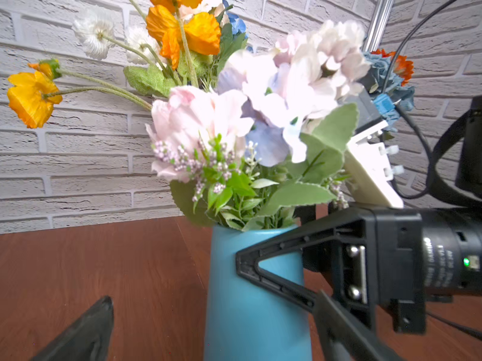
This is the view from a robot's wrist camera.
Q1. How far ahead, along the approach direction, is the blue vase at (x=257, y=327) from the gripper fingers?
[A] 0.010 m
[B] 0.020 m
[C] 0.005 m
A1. B

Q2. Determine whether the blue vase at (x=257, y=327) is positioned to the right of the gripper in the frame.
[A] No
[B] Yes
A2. B

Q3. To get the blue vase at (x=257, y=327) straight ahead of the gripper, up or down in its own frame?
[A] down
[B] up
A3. A

